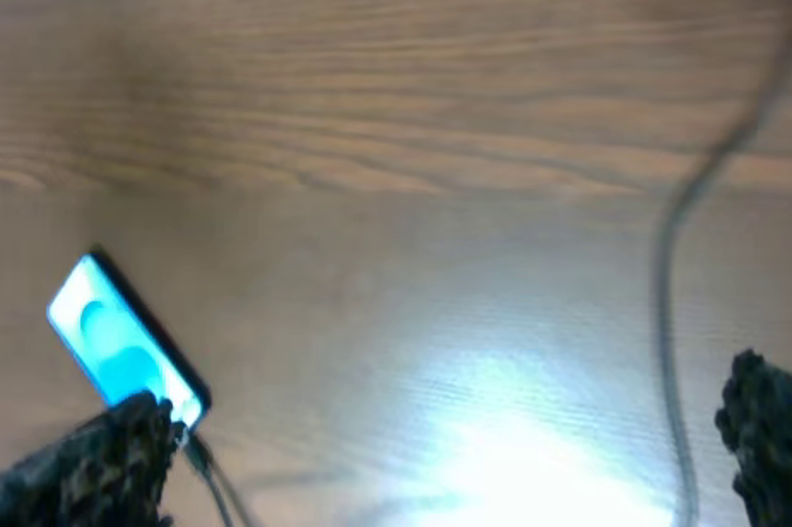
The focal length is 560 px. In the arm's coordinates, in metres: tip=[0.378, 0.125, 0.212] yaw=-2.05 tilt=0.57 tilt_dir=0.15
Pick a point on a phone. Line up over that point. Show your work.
Phone: at (118, 344)
Spot straight below the gripper: (568, 288)
Offset right in the picture ≈ -0.326 m
Offset up in the picture ≈ -0.054 m
Picture right, in the arm's axes = (cos(yaw), sin(yaw)) = (cos(-2.05), sin(-2.05)) = (-0.461, -0.887)
Picture up, in the arm's axes = (-sin(yaw), cos(yaw)) = (0.887, -0.461)
Move = offset right · picture right + offset up · picture up = -0.326 · (-0.461, -0.887) + (-0.054) · (0.887, -0.461) = (0.102, 0.314) m
Goal = tip + move = (0.378, 0.125) + (0.102, 0.314) = (0.480, 0.439) m
Distance to move = √(0.102² + 0.314²) = 0.330 m
Lined up before moving (within 0.02 m)? 0.330 ≥ 0.02, so no
